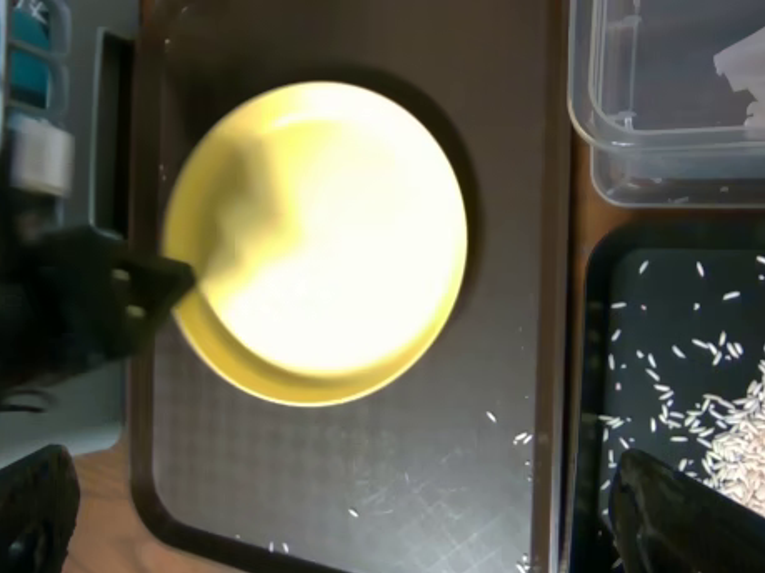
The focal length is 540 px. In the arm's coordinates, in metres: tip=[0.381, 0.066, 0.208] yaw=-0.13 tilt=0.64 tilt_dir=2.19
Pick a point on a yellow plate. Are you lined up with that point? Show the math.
Yellow plate: at (317, 227)
Spot straight below the gripper: (522, 370)
Error right in the picture ~ -0.122 m
Error up in the picture ~ 0.084 m
Picture right, in the arm's axes = (cos(yaw), sin(yaw)) = (cos(-0.13), sin(-0.13)) = (0.992, -0.130)
Picture up, in the arm's axes = (-sin(yaw), cos(yaw)) = (0.130, 0.992)
Move = error right * picture right + error up * picture up = -0.122 * (0.992, -0.130) + 0.084 * (0.130, 0.992) = (-0.110, 0.099) m
Goal = tip + move = (0.381, 0.066) + (-0.110, 0.099) = (0.271, 0.165) m
Distance to move = sqrt((-0.110)**2 + 0.099**2) = 0.148 m
Lined up (within 0.02 m)? 0.148 >= 0.02, so no
